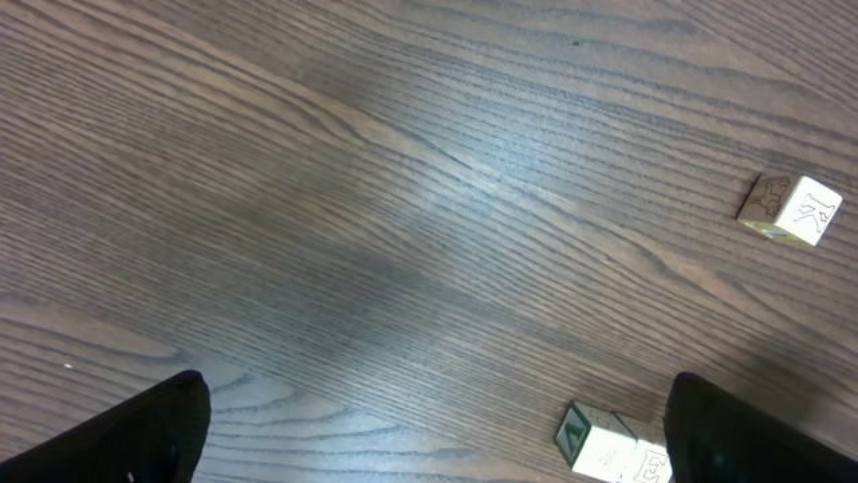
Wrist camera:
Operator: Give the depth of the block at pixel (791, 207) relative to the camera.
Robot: 0.235 m from the camera.
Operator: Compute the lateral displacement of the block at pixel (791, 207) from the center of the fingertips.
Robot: 0.197 m to the right, approximately.
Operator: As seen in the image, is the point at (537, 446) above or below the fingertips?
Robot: The point at (537, 446) appears below the fingertips in the image.
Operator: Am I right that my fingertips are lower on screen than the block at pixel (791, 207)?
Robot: Yes.
